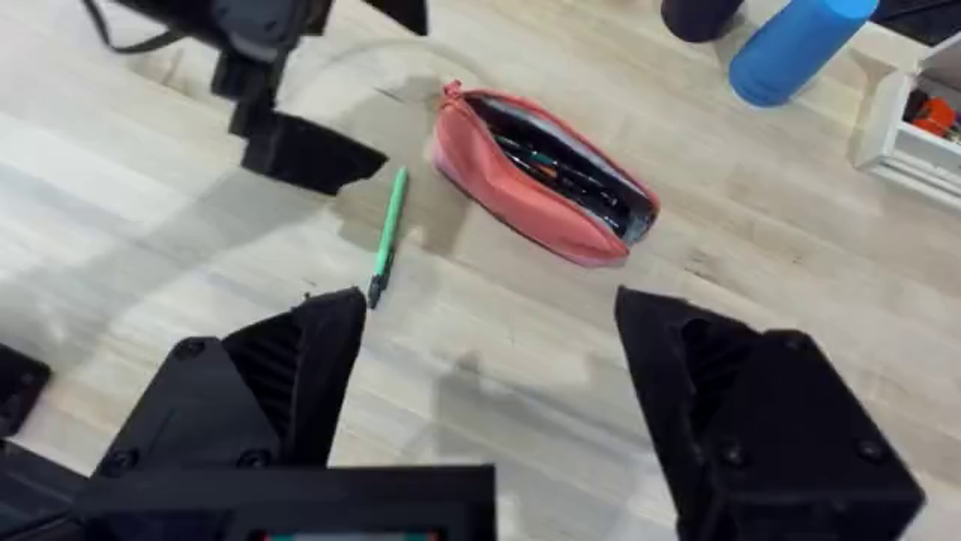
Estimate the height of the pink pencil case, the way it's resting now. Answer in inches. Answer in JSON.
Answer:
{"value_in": 3.6}
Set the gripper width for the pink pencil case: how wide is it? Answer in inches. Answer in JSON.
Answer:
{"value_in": 4.1}
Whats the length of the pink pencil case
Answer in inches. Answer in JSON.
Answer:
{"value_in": 8.5}
